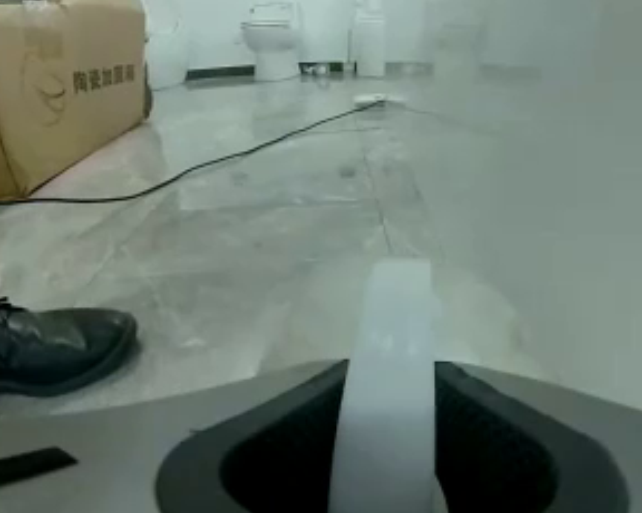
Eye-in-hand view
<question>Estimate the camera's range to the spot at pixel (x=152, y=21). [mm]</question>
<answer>About 2691 mm.</answer>
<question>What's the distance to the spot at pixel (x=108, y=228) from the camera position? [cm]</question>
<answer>About 52.9 cm.</answer>
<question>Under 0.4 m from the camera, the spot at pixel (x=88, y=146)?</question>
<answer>No.</answer>
